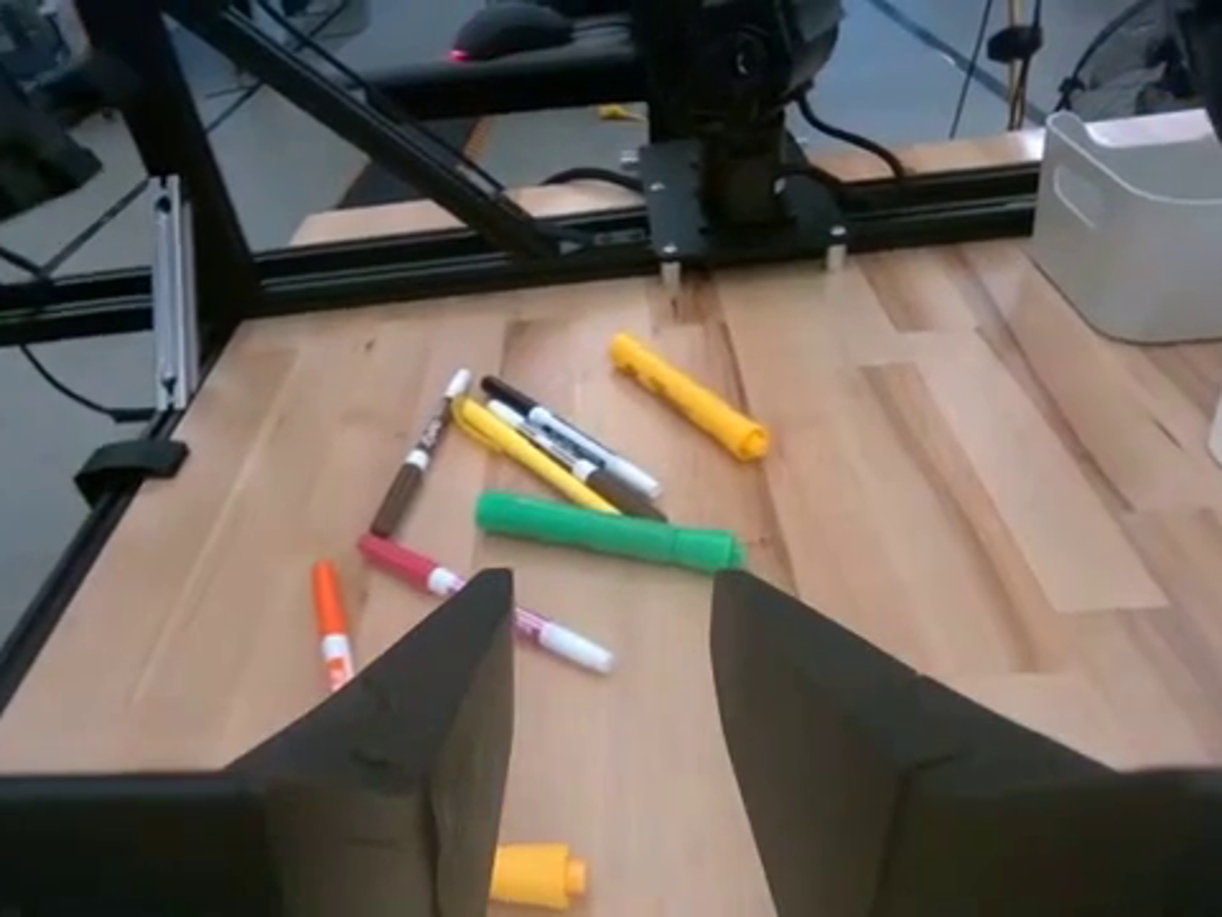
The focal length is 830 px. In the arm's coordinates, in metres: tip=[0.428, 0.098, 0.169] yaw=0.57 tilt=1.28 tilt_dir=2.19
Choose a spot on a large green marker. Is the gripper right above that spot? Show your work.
Large green marker: pixel (607, 533)
Where the gripper would land: below the picture
Error right in the picture ≈ -0.007 m
Error up in the picture ≈ 0.192 m
Picture right, in the arm's axes = (cos(yaw), sin(yaw)) = (cos(0.57), sin(0.57)) = (0.842, 0.540)
Picture up, in the arm's axes = (-sin(yaw), cos(yaw)) = (-0.540, 0.842)
Move = error right * picture right + error up * picture up = -0.007 * (0.842, 0.540) + 0.192 * (-0.540, 0.842) = (-0.110, 0.158) m
Goal = tip + move = (0.428, 0.098) + (-0.110, 0.158) = (0.318, 0.256) m
Distance to move = sqrt((-0.110)^2 + 0.158^2) = 0.193 m
Lined up (within 0.02 m)? 0.193 >= 0.02, so no
